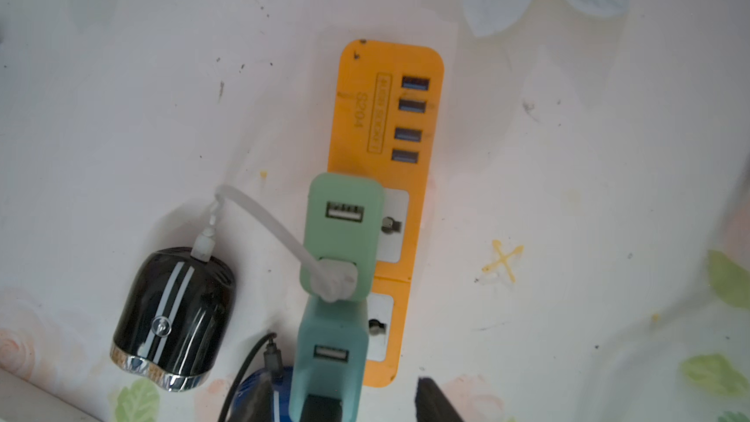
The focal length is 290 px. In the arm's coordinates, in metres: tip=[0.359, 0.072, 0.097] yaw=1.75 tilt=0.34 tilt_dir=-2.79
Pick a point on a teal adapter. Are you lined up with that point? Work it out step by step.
Teal adapter: at (332, 340)
Going straight down, the gripper lands at: (347, 370)
Offset right in the image ≈ -0.005 m
Offset up in the image ≈ 0.010 m
Image right, in the arm's axes = (cos(yaw), sin(yaw)) = (cos(1.75), sin(1.75)) = (-0.178, 0.984)
Image up, in the arm's axes = (-sin(yaw), cos(yaw)) = (-0.984, -0.178)
Move = offset right × image right + offset up × image up = -0.005 × (-0.178, 0.984) + 0.010 × (-0.984, -0.178) = (-0.009, -0.007) m
Goal = tip + move = (0.359, 0.072) + (-0.009, -0.007) = (0.350, 0.065) m
Distance to move = √((-0.009)² + (-0.007)²) = 0.011 m
Lined up (within 0.02 m)? 0.011 < 0.02, so yes
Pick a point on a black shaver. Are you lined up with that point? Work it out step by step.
Black shaver: at (173, 318)
Going straight down, the gripper lands at: (347, 370)
Offset right in the image ≈ -0.099 m
Offset up in the image ≈ -0.007 m (measured parallel to the ground, though from here the point appears above the landing spot)
Image right, in the arm's axes = (cos(yaw), sin(yaw)) = (cos(1.75), sin(1.75)) = (-0.178, 0.984)
Image up, in the arm's axes = (-sin(yaw), cos(yaw)) = (-0.984, -0.178)
Move = offset right × image right + offset up × image up = -0.099 × (-0.178, 0.984) + (-0.007) × (-0.984, -0.178) = (0.025, -0.096) m
Goal = tip + move = (0.359, 0.072) + (0.025, -0.096) = (0.384, -0.024) m
Distance to move = √(0.025² + (-0.096)²) = 0.099 m
Lined up (within 0.02 m)? 0.099 ≥ 0.02, so no
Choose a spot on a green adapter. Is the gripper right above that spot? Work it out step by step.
Green adapter: at (343, 232)
Going straight down, the gripper lands at: (347, 370)
Offset right in the image ≈ -0.003 m
Offset up in the image ≈ 0.044 m
Image right, in the arm's axes = (cos(yaw), sin(yaw)) = (cos(1.75), sin(1.75)) = (-0.178, 0.984)
Image up, in the arm's axes = (-sin(yaw), cos(yaw)) = (-0.984, -0.178)
Move = offset right × image right + offset up × image up = -0.003 × (-0.178, 0.984) + 0.044 × (-0.984, -0.178) = (-0.043, -0.011) m
Goal = tip + move = (0.359, 0.072) + (-0.043, -0.011) = (0.316, 0.061) m
Distance to move = √((-0.043)² + (-0.011)²) = 0.044 m
Lined up (within 0.02 m)? 0.044 ≥ 0.02, so no
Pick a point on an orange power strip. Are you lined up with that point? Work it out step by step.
Orange power strip: at (382, 109)
Going straight down, the gripper lands at: (347, 370)
Offset right in the image ≈ 0.013 m
Offset up in the image ≈ 0.096 m
Image right, in the arm's axes = (cos(yaw), sin(yaw)) = (cos(1.75), sin(1.75)) = (-0.178, 0.984)
Image up, in the arm's axes = (-sin(yaw), cos(yaw)) = (-0.984, -0.178)
Move = offset right × image right + offset up × image up = 0.013 × (-0.178, 0.984) + 0.096 × (-0.984, -0.178) = (-0.097, -0.004) m
Goal = tip + move = (0.359, 0.072) + (-0.097, -0.004) = (0.262, 0.068) m
Distance to move = √((-0.097)² + (-0.004)²) = 0.097 m
Lined up (within 0.02 m)? 0.097 ≥ 0.02, so no
